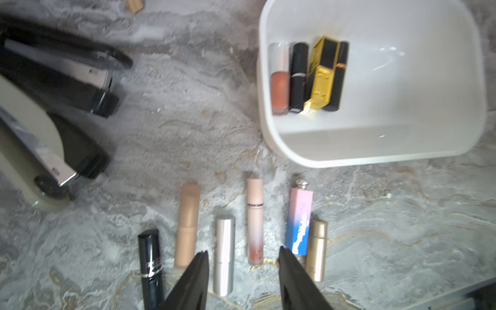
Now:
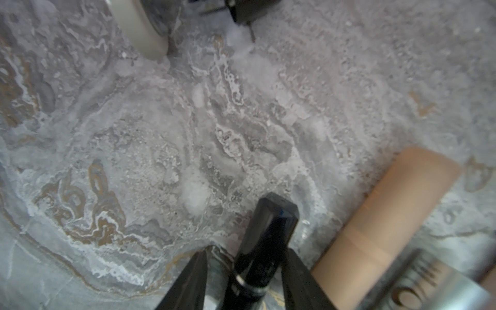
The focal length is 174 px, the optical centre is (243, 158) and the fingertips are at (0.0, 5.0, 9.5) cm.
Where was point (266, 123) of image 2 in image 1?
[129, 203]
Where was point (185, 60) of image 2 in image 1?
[81, 198]
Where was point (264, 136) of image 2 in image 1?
[131, 209]
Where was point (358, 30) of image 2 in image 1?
[148, 152]
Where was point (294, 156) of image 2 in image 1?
[148, 209]
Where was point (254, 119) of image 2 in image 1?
[123, 205]
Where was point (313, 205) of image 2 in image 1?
[168, 224]
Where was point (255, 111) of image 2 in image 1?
[122, 201]
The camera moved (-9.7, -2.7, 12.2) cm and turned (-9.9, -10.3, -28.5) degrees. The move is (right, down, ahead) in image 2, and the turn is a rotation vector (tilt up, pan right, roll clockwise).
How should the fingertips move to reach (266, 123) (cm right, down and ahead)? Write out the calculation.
Same point in image 1: (129, 203)
Lens distortion: small
Without the rotation = (129, 203) rotated by (9.9, 10.3, 28.5) degrees = (169, 124)
Parallax in x = 169 - 266 = -97 px
Pixels from centre = 169 - 243 = -74 px
Depth = (focal length * move right - pixels from centre * move ahead) / parallax = (174 * (-9.7) - (-74) * 12.2) / (-97) = (-1687.8 - (-902.8)) / (-97) = -785 / (-97) = 8.1 cm
Right of the camera = (x - centre x) * depth / focal length = (266 - 243) * 8.1 / 174 = 1.1 cm
Down from the camera = (y - centre y) * depth / focal length = (123 - 158) * 8.1 / 174 = -1.6 cm
From the fingertips = (right, down, depth) - fingertips = (1.1, -1.6, 8.1) - (0.0, 5.0, 9.5) = (1.1, -6.6, -1.4) cm
Would the fingertips close on that exact spot? no
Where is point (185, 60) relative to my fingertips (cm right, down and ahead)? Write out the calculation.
Same point in image 1: (81, 198)
Lens distortion: small
Without the rotation = (81, 198) rotated by (9.9, 10.3, 28.5) degrees = (136, 101)
Parallax in x = 136 - 185 = -49 px
Pixels from centre = 136 - 243 = -107 px
Depth = (focal length * move right - pixels from centre * move ahead) / parallax = (174 * (-9.7) - (-107) * 12.2) / (-49) = (-1687.8 - (-1305.4)) / (-49) = -382.4 / (-49) = 7.8 cm
Right of the camera ~ -2.6 cm
Down from the camera ~ -4.1 cm
From the fingertips = (right, down, depth) - fingertips = (-2.6, -4.1, 7.8) - (0.0, 5.0, 9.5) = (-2.6, -9.1, -1.7) cm
Would the fingertips close on that exact spot? no
